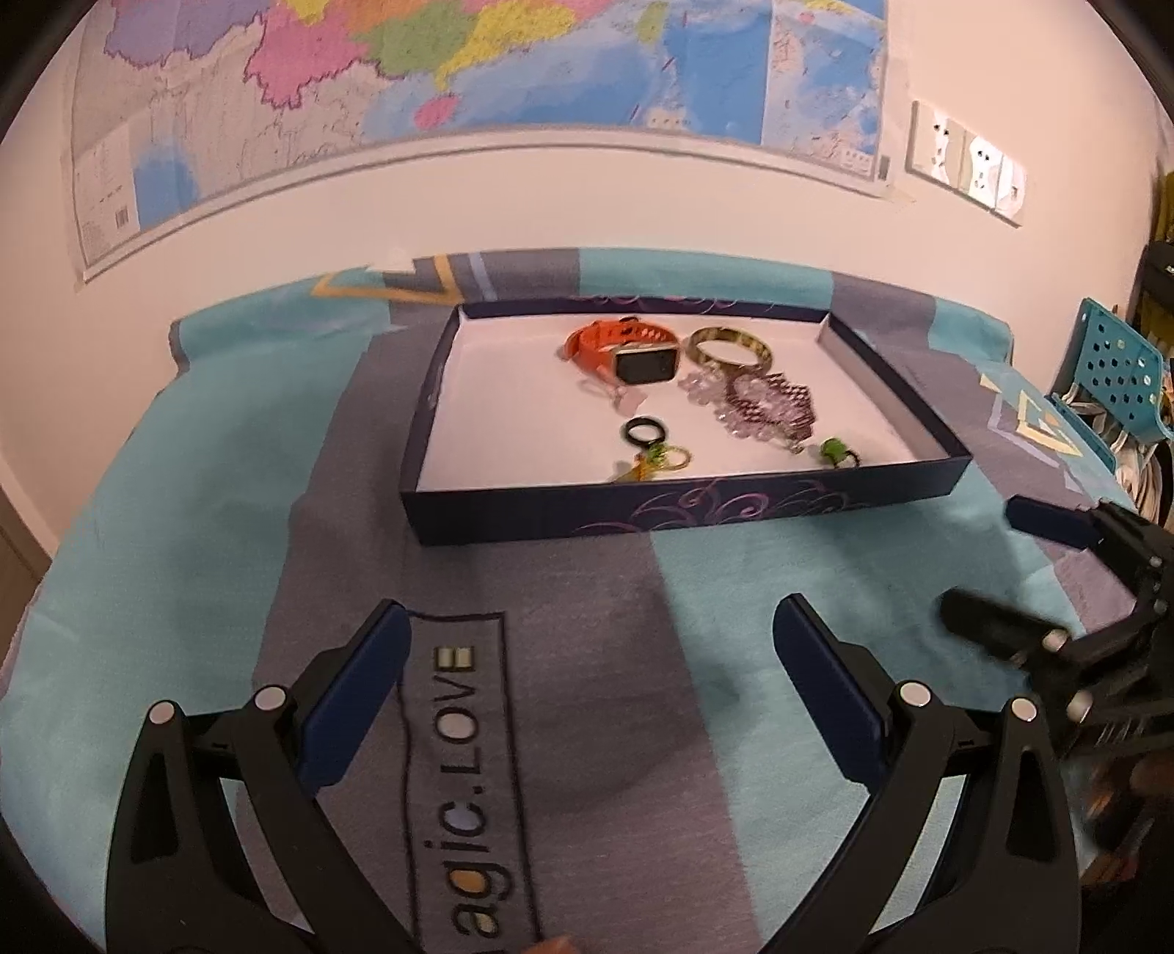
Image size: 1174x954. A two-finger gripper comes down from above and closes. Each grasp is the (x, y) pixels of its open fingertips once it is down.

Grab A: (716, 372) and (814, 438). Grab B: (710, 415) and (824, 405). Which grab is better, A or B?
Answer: B

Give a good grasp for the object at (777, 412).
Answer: [[715, 419], [819, 398]]

